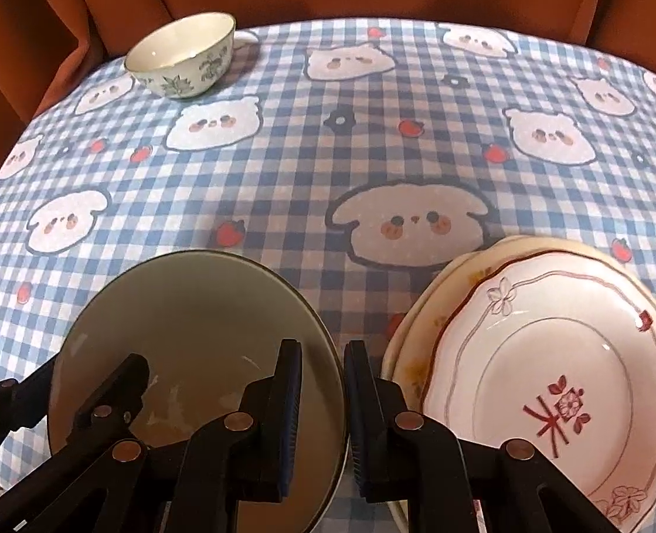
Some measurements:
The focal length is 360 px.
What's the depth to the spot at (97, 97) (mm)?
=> 388 millimeters
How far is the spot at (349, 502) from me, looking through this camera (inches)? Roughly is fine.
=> 7 inches
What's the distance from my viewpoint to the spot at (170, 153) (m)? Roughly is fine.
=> 0.31 meters
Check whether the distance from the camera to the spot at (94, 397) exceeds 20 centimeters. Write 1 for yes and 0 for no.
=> 0
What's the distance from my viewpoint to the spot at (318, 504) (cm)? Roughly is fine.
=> 9 centimeters
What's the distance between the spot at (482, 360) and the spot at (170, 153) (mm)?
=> 311 millimeters
